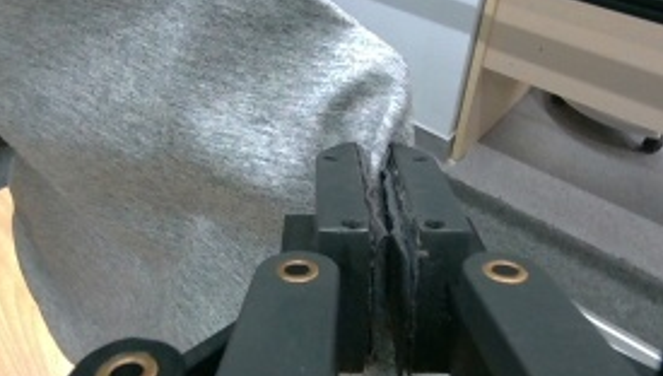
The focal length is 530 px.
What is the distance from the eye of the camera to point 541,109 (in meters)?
1.804

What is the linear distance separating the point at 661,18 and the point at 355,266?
886 millimetres

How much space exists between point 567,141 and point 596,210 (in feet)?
1.038

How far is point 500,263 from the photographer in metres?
0.070

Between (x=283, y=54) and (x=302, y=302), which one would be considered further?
(x=283, y=54)

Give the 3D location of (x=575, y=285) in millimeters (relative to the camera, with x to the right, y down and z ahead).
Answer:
(571, 228, 1247)

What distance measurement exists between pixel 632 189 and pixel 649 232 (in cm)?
17.2

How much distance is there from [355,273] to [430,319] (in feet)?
0.042

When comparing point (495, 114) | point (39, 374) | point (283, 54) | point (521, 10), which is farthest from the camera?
point (495, 114)

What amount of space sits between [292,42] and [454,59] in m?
1.365

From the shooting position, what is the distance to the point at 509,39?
4.230ft

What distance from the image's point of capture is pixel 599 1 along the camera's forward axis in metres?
0.807

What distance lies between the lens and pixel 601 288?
1.246 metres

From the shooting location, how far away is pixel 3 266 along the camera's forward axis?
483 millimetres

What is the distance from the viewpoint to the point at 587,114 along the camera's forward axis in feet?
5.532

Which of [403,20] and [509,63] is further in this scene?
[403,20]

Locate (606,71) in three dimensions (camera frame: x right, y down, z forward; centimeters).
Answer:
(62.7, -26.7, 118.1)

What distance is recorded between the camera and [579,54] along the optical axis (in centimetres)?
120.0

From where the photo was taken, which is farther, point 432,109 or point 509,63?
point 432,109

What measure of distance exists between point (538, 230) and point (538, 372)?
142.5cm

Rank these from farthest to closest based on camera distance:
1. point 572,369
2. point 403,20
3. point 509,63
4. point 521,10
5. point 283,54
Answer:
point 403,20 → point 509,63 → point 521,10 → point 283,54 → point 572,369

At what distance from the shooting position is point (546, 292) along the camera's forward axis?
6.5cm

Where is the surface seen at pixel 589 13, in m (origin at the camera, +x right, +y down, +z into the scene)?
(0.573, -0.388, 1.140)
